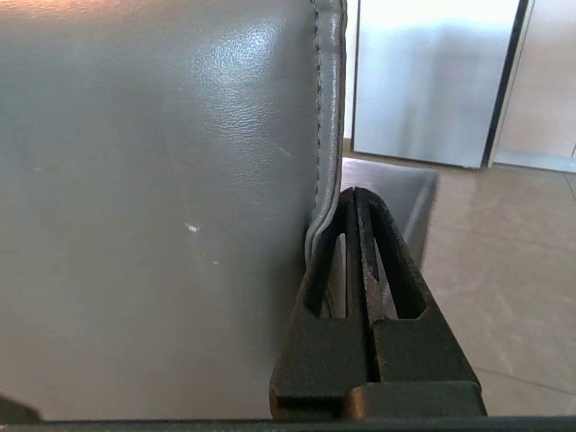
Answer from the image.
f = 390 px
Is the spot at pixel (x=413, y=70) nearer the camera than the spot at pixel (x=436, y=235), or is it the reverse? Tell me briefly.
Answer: Closer: the spot at pixel (x=436, y=235)
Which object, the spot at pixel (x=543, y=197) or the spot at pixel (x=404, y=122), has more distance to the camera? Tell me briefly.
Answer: That would be the spot at pixel (x=404, y=122).
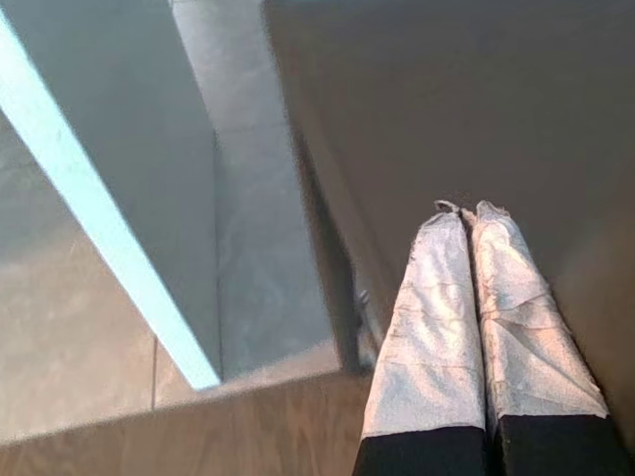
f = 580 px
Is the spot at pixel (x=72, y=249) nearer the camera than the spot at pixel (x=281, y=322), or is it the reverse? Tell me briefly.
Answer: Closer: the spot at pixel (x=281, y=322)
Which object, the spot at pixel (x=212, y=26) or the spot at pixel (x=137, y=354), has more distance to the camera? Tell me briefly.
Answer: That would be the spot at pixel (x=212, y=26).
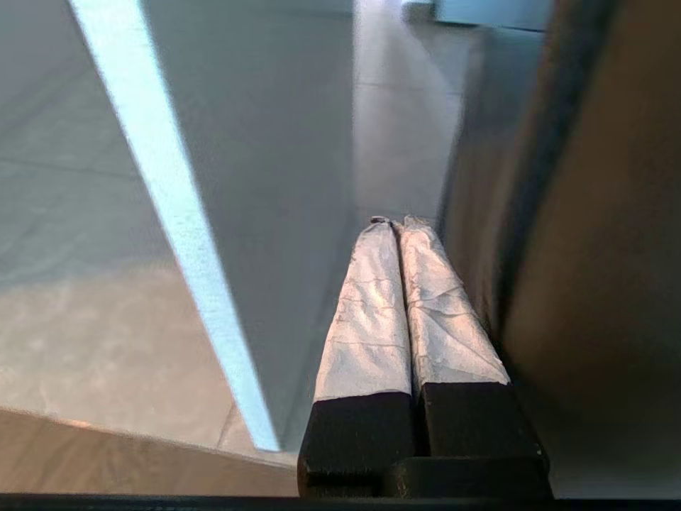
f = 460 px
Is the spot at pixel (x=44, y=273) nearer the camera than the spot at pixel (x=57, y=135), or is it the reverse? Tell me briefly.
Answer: Closer: the spot at pixel (x=44, y=273)
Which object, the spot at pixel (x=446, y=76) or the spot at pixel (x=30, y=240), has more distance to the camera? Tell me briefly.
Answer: That would be the spot at pixel (x=446, y=76).
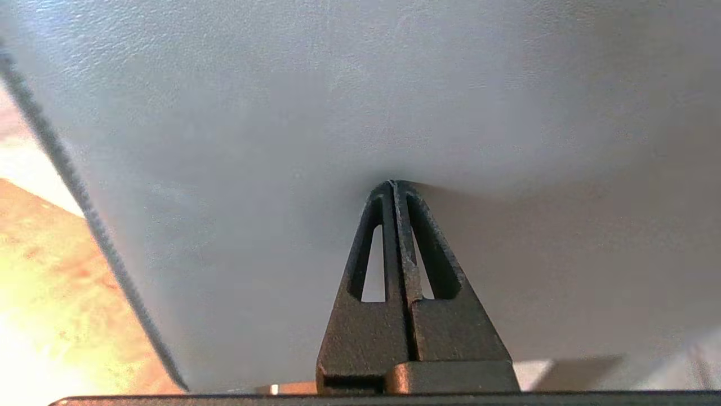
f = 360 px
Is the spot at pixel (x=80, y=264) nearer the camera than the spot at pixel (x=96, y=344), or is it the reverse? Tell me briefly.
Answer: Closer: the spot at pixel (x=96, y=344)
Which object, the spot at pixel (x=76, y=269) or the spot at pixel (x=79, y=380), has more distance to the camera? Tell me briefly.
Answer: That would be the spot at pixel (x=76, y=269).
